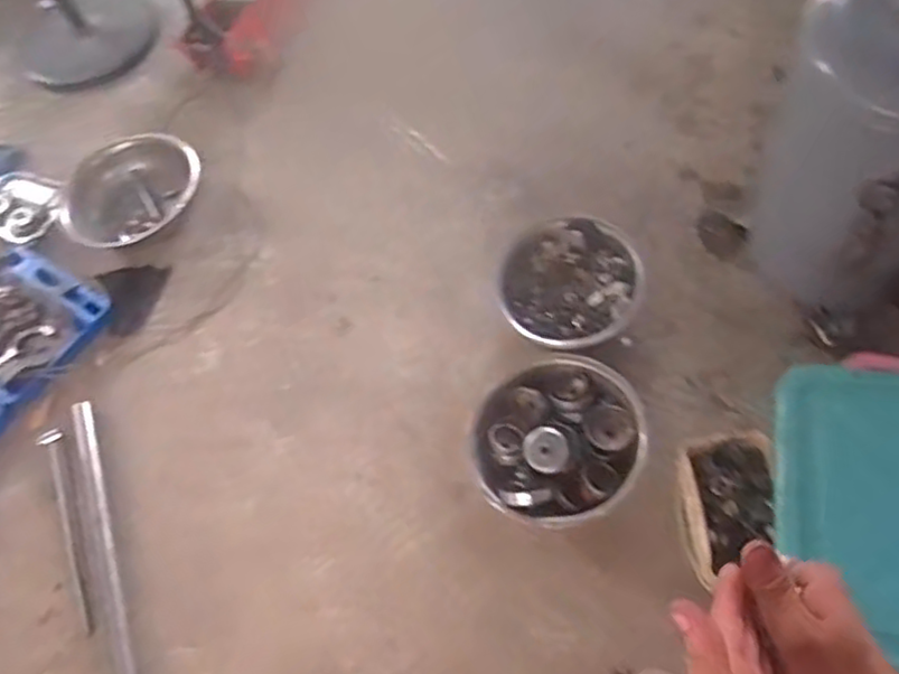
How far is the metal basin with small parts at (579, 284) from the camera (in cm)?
170.5
